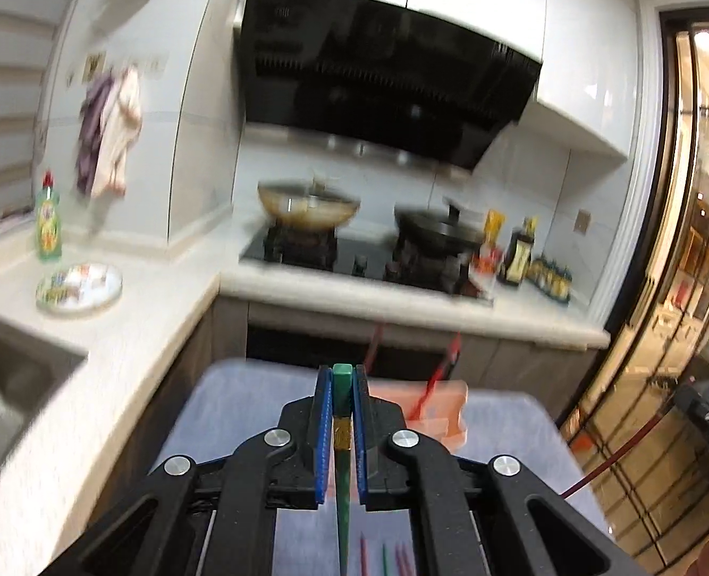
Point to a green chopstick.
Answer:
(342, 455)

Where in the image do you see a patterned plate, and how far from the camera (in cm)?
(79, 287), 49.0 cm

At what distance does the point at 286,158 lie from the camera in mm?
1176

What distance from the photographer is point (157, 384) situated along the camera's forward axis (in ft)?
1.366

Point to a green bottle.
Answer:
(47,221)

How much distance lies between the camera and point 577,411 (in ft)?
3.584

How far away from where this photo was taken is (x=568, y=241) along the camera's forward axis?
1.241 metres

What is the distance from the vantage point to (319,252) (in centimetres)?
98.8

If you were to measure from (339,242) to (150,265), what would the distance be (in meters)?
0.667

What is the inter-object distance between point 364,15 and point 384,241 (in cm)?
85.4

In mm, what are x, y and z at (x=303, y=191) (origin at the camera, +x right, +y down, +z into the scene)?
(-146, -277, 903)

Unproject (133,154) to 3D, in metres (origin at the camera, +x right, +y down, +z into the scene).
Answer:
(-0.517, -0.317, 0.595)

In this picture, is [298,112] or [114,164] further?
[298,112]

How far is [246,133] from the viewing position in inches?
43.53

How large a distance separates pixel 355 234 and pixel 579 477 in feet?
3.718

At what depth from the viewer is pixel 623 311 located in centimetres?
94.4

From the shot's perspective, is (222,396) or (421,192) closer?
(222,396)

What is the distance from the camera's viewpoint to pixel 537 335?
882mm

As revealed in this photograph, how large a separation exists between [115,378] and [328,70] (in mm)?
959

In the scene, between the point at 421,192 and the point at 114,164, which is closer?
the point at 114,164

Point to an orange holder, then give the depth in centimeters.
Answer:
[439, 407], 39.7 centimeters

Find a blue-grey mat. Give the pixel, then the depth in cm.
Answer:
(235, 412), 45.8 cm
